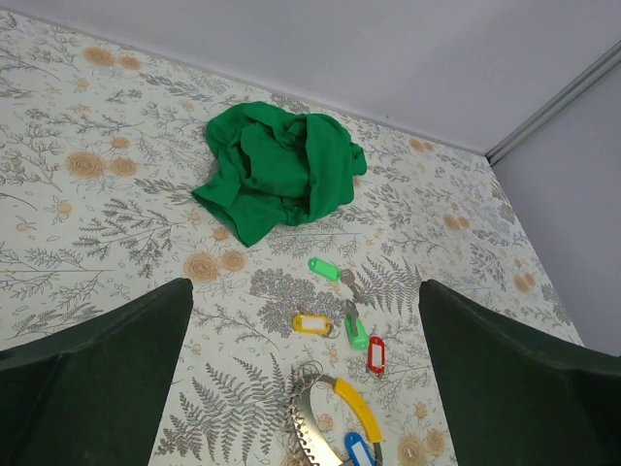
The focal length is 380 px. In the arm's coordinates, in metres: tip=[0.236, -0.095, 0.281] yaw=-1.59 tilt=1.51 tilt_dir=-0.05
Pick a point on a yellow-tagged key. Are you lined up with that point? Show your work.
Yellow-tagged key: pixel (305, 324)
Where the gripper would land, going straight down: (177, 411)
Offset right in the image ≈ 0.128 m
Offset up in the image ≈ 0.108 m
Image right, in the arm's axes = (cos(yaw), sin(yaw)) = (cos(-1.59), sin(-1.59)) = (-0.019, -1.000)
Image up, in the arm's axes = (-sin(yaw), cos(yaw)) = (1.000, -0.019)
Move = offset right · image right + offset up · image up = 0.128 · (-0.019, -1.000) + 0.108 · (1.000, -0.019) = (0.106, -0.130) m
New position = tip + move = (0.236, -0.095) + (0.106, -0.130) = (0.342, -0.225) m
Length of the move = √(0.106² + (-0.130)²) = 0.168 m
Lined up (within 0.02 m)? 0.168 ≥ 0.02, so no
